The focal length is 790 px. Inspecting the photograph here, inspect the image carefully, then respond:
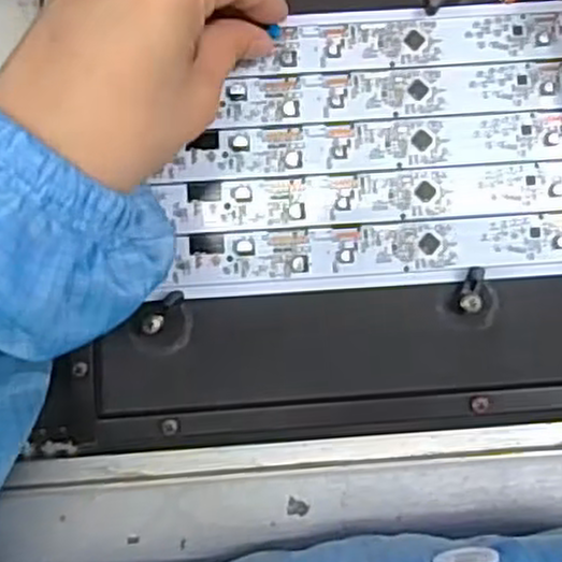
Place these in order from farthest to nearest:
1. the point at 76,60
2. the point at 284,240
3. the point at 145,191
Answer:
the point at 284,240, the point at 145,191, the point at 76,60

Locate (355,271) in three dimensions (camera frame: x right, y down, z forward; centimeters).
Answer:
(3.2, -0.5, 34.1)

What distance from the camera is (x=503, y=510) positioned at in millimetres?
333

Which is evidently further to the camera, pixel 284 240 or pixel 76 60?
pixel 284 240

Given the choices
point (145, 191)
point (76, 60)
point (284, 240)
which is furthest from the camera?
point (284, 240)

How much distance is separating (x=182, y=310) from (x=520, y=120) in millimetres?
167

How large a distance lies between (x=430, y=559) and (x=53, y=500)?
0.527 feet

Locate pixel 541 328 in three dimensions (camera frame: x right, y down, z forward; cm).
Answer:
(11.1, 2.0, 33.6)

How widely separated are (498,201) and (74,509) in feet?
0.70

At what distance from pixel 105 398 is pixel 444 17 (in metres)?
0.22

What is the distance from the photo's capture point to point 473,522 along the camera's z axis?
33.3 cm

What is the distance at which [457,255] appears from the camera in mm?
339

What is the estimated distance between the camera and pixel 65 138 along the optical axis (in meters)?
0.25

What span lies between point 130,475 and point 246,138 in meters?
0.15

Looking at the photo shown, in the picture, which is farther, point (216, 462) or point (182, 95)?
point (216, 462)

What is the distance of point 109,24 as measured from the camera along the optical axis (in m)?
0.24

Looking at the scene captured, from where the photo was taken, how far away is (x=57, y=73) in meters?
0.25

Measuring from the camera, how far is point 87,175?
252 millimetres

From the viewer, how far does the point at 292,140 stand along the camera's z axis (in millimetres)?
340

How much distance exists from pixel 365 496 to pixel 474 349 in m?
0.07

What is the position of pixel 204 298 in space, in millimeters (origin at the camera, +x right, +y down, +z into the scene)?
(-32, 6, 347)

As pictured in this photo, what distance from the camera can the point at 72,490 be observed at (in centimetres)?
34.7

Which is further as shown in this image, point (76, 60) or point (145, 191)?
point (145, 191)
